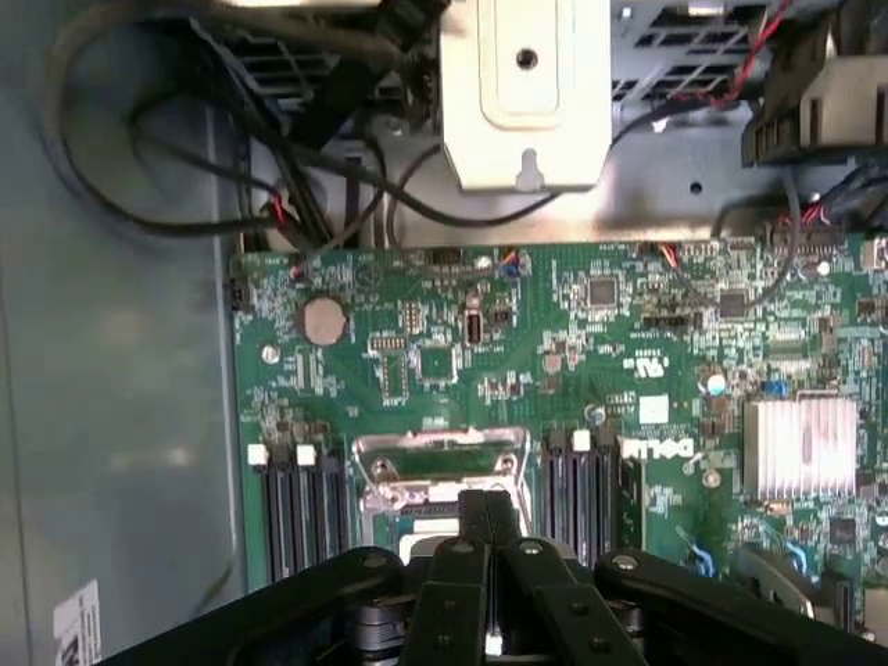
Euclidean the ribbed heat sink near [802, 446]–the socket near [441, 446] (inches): 6
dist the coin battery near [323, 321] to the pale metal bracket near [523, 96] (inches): 5
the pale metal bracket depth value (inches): 6
